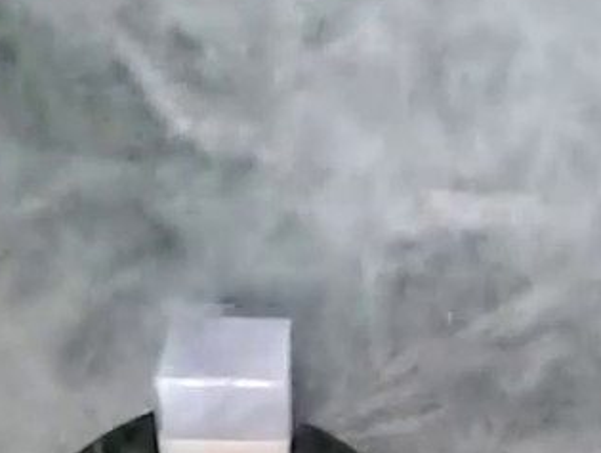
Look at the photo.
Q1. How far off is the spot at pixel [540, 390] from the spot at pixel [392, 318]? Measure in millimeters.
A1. ~26 mm

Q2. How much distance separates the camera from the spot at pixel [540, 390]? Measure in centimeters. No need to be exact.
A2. ~13 cm

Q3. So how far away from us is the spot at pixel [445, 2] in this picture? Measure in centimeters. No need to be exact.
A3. ~11 cm

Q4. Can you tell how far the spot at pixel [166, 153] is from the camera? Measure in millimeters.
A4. ~116 mm

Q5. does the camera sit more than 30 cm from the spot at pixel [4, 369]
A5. No

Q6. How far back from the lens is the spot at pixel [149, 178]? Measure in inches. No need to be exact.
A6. ~5 in

